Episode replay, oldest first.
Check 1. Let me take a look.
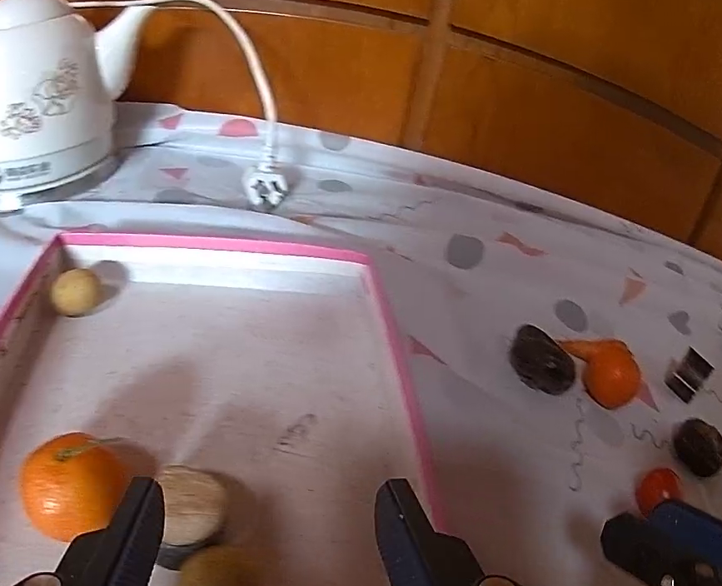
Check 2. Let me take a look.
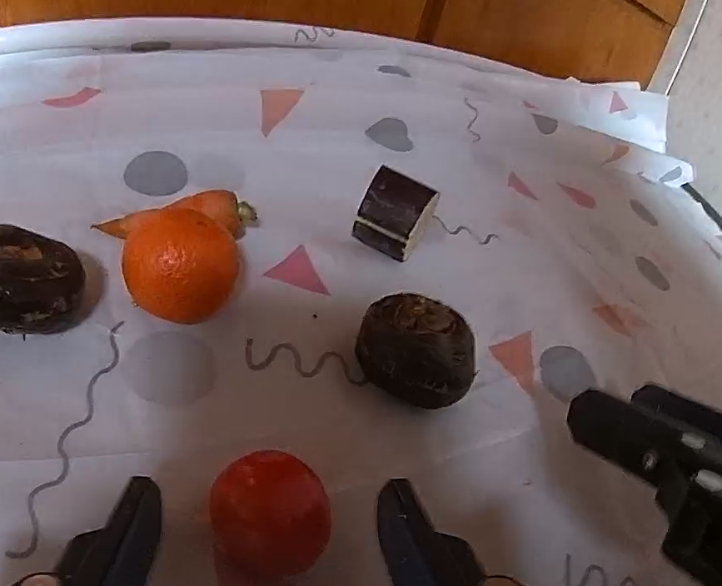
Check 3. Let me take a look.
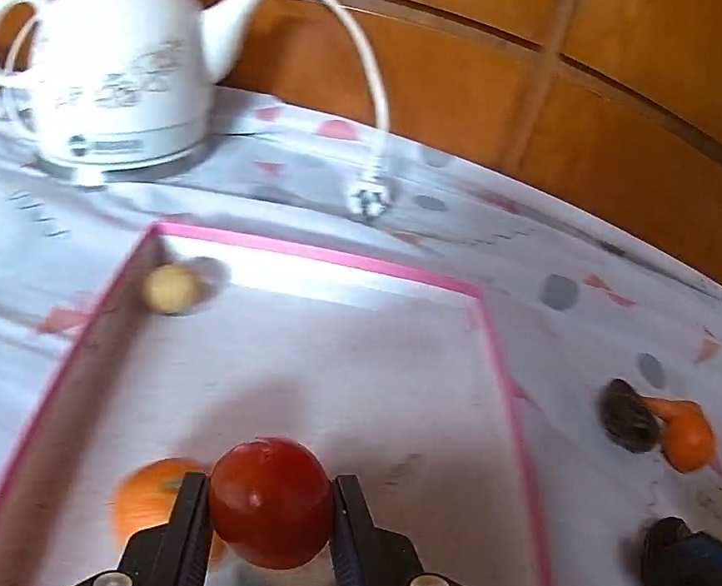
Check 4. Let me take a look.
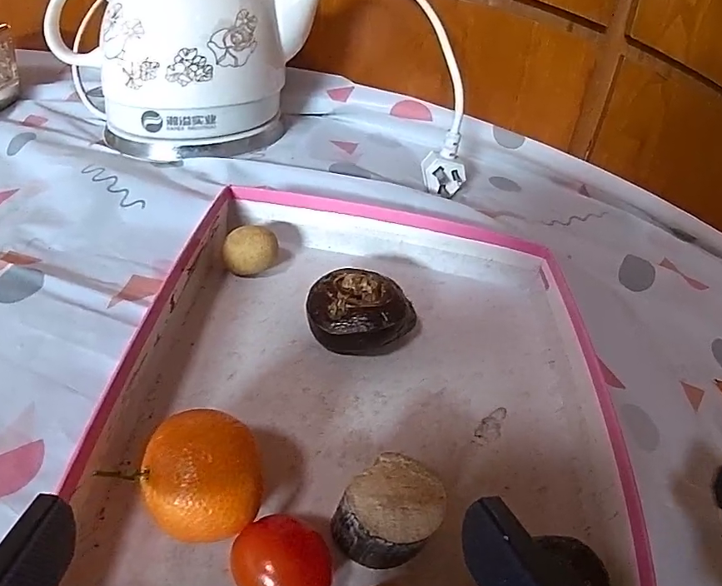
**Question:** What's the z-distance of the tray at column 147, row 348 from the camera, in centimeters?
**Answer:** ~17.7 cm.

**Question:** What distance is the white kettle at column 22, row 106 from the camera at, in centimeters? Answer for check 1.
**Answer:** ~29.6 cm.

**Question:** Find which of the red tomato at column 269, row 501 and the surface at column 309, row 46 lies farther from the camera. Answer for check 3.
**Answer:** The surface at column 309, row 46.

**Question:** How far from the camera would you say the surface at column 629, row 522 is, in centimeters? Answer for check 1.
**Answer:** ~14.4 cm.

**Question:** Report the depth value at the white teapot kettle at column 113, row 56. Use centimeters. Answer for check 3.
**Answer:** ~29.4 cm.

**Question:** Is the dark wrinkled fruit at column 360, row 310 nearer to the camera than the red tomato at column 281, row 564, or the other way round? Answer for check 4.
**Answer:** The red tomato.

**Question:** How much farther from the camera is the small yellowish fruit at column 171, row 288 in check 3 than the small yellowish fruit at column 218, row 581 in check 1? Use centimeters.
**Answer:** 10.3 cm.

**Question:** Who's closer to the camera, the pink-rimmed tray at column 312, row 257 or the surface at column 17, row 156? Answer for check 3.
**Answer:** The pink-rimmed tray at column 312, row 257.

